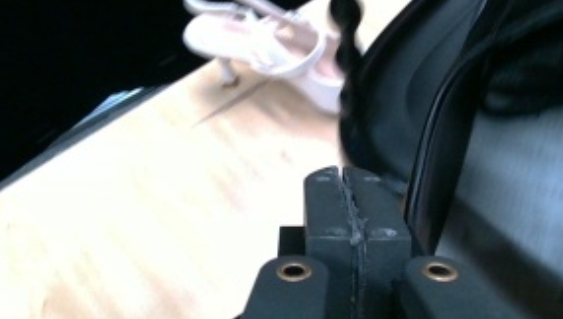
<question>Under 200 millimeters from the camera, the pale sandal at [270, 38]? (Y/N)</question>
<answer>N</answer>
<question>Under 200 millimeters from the camera, the spot at [32, 191]? (Y/N)</question>
<answer>N</answer>
<question>Under 940 millimeters from the camera, the wooden table at [134, 211]? (Y/N)</question>
<answer>Y</answer>
<question>Under 700 millimeters from the camera, the spot at [176, 95]? (Y/N)</question>
<answer>Y</answer>
<question>Under 200 millimeters from the camera, the spot at [382, 239]? (Y/N)</question>
<answer>Y</answer>
<question>Under 2000 millimeters from the camera, the spot at [77, 10]? (Y/N)</question>
<answer>Y</answer>
<question>Does the spot at [126, 294] or the spot at [235, 32] sit farther from the camera?</question>
<answer>The spot at [235, 32]</answer>
<question>Report the point-to-point distance between the pale sandal at [270, 38] and the wooden table at [134, 211]. (Unit: mm)</question>
<answer>192 millimeters</answer>
